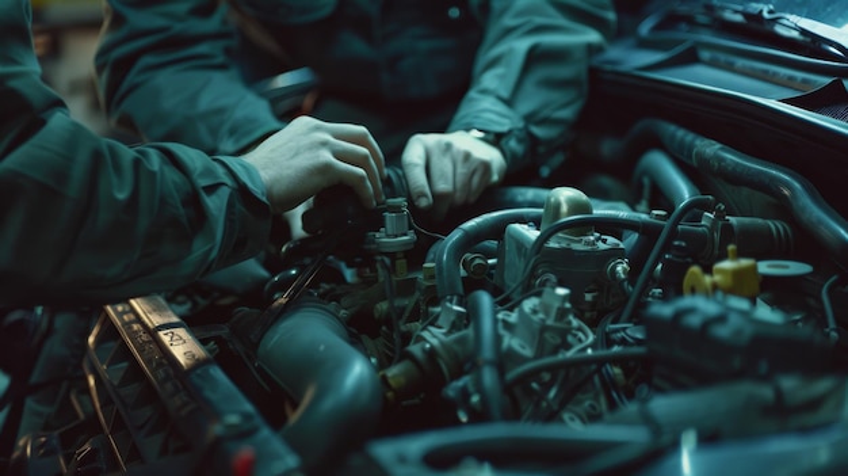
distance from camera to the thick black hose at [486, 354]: 96.4 centimeters
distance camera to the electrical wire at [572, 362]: 95.8 centimeters
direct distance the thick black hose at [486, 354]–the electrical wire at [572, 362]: 7.2 centimeters
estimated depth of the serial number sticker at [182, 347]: 112.6 centimeters
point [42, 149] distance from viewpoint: 101.0 centimeters
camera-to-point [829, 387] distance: 84.8 centimeters
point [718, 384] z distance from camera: 86.0 centimeters
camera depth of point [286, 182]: 119.4 centimeters
